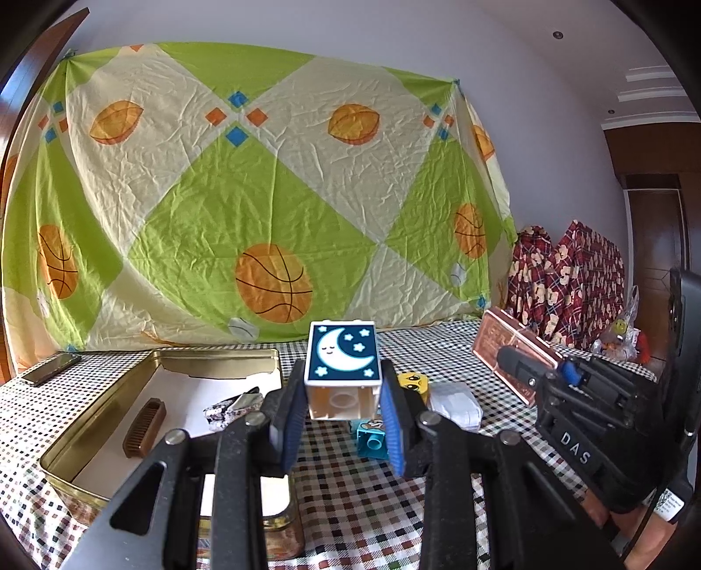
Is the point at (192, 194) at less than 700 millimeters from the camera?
Yes
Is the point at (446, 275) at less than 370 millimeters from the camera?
No
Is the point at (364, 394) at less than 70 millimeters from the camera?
No
